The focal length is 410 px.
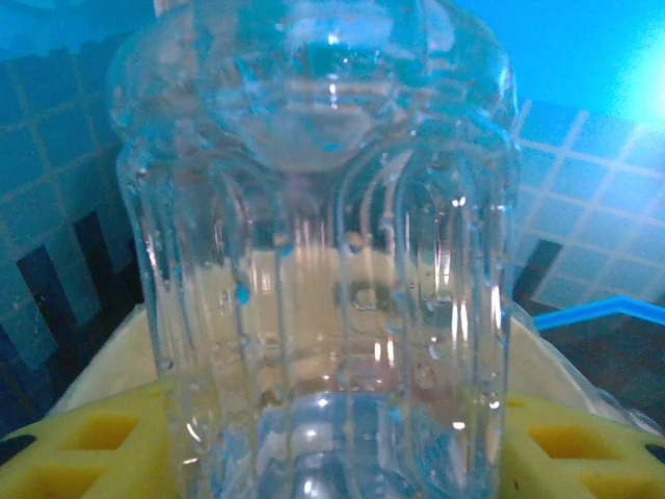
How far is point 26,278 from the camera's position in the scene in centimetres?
25.4

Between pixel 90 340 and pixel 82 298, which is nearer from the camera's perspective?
pixel 82 298

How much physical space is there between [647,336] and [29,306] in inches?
19.43

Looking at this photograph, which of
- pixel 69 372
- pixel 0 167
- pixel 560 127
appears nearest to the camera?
pixel 0 167

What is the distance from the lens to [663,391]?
1.275 ft

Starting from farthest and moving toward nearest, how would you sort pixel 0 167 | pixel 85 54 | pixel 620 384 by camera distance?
1. pixel 620 384
2. pixel 85 54
3. pixel 0 167

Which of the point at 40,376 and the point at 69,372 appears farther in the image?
the point at 69,372

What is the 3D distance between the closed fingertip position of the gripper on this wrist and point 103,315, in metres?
0.306

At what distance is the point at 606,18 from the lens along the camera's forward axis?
0.245 meters

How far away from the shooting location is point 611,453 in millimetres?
62

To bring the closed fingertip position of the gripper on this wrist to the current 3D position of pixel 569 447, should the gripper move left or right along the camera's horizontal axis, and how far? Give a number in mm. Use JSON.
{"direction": "right", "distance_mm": 40}

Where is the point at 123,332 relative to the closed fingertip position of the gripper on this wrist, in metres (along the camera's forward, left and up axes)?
(0.122, 0.113, -0.010)

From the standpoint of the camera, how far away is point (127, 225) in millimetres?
327

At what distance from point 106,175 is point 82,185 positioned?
22 mm

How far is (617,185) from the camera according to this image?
29.7 cm

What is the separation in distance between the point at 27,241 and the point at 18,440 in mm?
232

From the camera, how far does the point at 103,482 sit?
0.053 metres

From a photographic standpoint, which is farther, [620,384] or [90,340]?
[620,384]

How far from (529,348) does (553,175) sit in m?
0.143

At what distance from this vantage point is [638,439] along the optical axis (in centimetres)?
6.3

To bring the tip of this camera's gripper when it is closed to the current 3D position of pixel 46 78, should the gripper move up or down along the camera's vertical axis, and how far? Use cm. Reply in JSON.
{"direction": "up", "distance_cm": 13.0}

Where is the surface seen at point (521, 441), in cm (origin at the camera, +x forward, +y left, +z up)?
(6.4, -3.0, -3.1)

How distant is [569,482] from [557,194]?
0.308 metres

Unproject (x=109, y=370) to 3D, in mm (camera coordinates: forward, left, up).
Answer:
(205, 114, -62)

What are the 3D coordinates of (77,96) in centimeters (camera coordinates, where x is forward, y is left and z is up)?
(24.8, 15.8, 9.5)

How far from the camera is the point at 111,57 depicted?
0.861 ft

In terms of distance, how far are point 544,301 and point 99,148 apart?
38.9 cm
